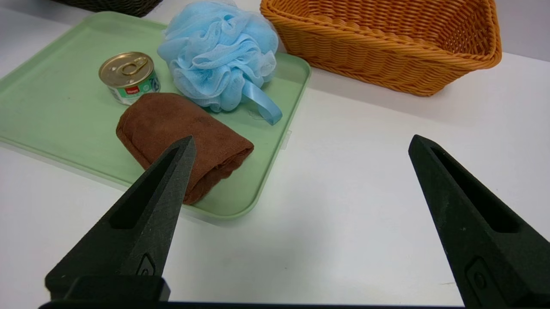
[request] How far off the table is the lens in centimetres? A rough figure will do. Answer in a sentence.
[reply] The camera is 27 cm above the table.
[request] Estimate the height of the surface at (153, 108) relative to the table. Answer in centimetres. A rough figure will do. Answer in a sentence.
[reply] Relative to the table, the height of the surface at (153, 108) is 6 cm.
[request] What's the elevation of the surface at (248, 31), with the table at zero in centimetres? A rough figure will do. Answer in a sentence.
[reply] Measured up from the table, the surface at (248, 31) is at 9 cm.
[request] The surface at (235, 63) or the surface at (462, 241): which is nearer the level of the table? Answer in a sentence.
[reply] Of the surface at (235, 63) and the surface at (462, 241), the surface at (235, 63) is lower.
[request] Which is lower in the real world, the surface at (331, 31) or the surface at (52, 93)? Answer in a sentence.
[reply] The one that's lower is the surface at (52, 93).
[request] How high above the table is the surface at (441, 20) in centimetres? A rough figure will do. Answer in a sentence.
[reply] Relative to the table, the height of the surface at (441, 20) is 4 cm.
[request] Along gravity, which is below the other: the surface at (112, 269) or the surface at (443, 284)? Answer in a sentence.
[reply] The one that's lower is the surface at (443, 284).
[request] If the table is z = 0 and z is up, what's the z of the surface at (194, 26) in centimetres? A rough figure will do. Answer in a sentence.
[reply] Measured up from the table, the surface at (194, 26) is at 11 cm.
